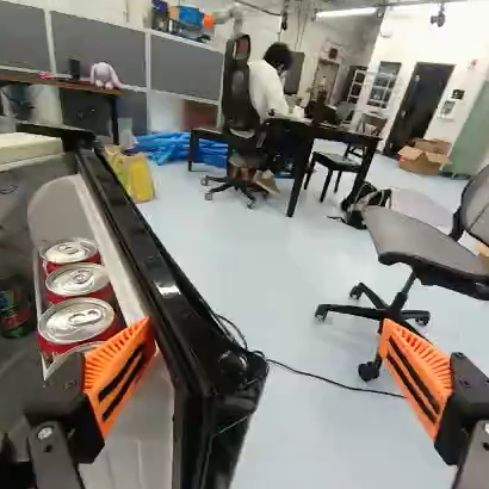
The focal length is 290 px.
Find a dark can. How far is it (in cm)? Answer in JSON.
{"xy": [8, 293], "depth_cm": 51.2}
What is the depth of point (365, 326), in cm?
147.9
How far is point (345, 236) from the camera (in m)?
2.454
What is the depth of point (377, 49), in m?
6.623
